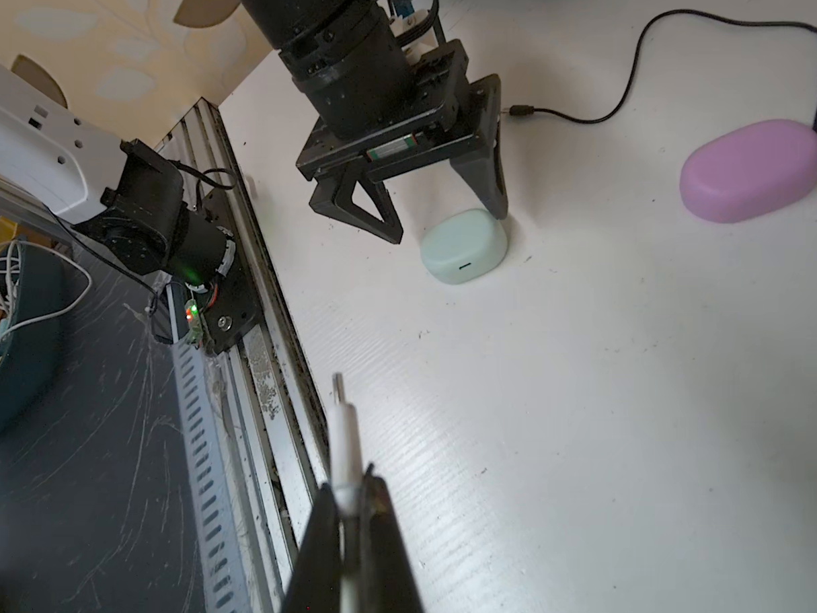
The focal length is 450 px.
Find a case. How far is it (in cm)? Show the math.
Location: (462, 248)
Edge pixels: (424, 266), (504, 227)
Size in the image = √((504 - 424)² + (266 - 227)²) = 89 px
Physical size ≈ 5.8 cm
Distance from the camera = focal length × physical size / size in the image = 450 × 5.8 / 89 = 29.3 cm
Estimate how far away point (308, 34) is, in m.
0.23
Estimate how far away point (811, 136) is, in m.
0.23
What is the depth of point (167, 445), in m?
0.42
